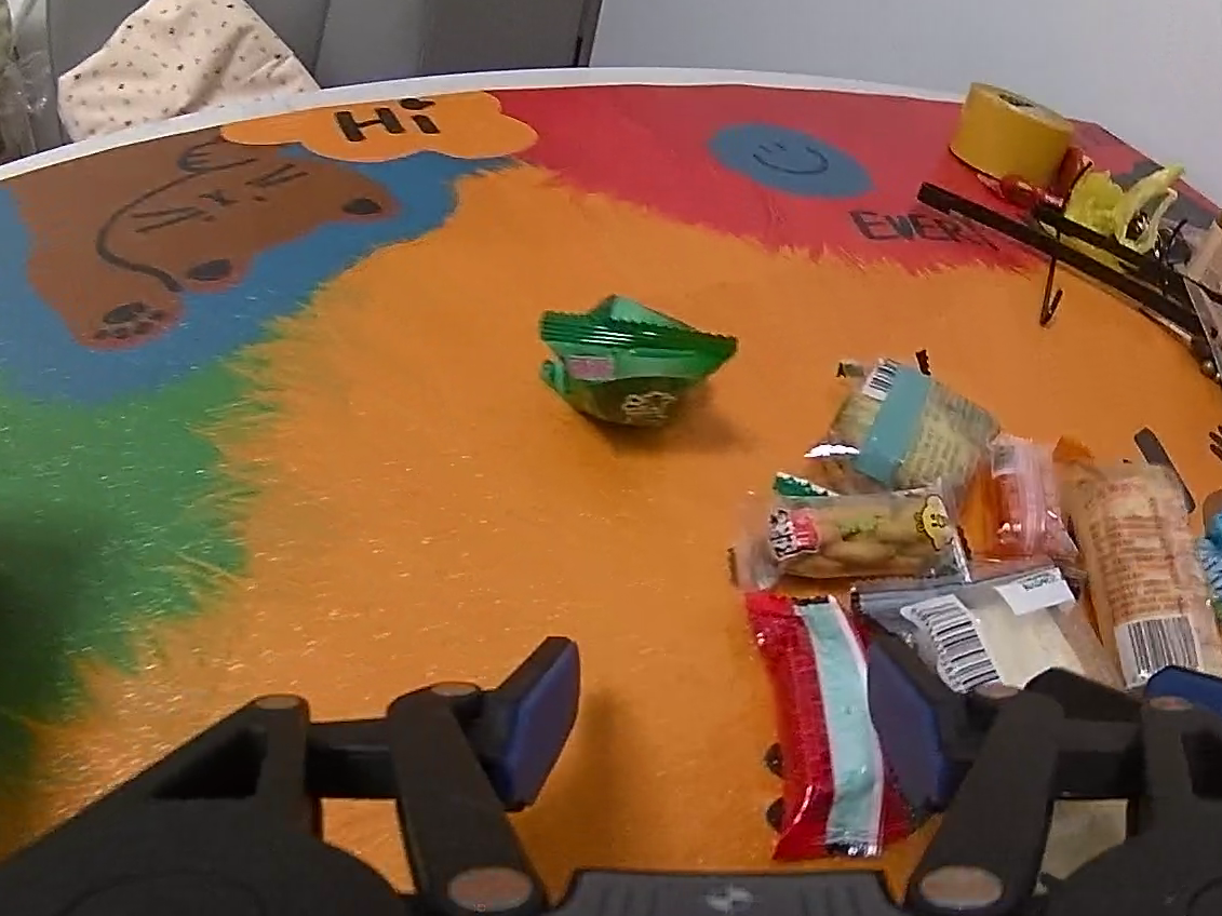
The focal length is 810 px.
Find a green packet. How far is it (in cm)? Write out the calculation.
Pixel: (633, 374)
Endpoints: (540, 333), (694, 389)
Apparent size = sqrt((694 - 540)**2 + (389 - 333)**2) = 164 px
Actual size ~ 4.7 cm
Depth = focal length * actual size / apparent size = 810 * 4.7 / 164 = 23.2 cm
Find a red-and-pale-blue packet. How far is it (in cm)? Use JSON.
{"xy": [828, 741], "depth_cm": 17.4}
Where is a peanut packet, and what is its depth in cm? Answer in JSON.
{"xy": [860, 536], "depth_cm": 21.7}
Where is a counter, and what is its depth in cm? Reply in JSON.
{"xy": [390, 498], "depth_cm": 21.0}
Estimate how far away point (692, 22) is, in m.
1.47
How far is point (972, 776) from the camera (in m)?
0.08
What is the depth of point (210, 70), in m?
0.66
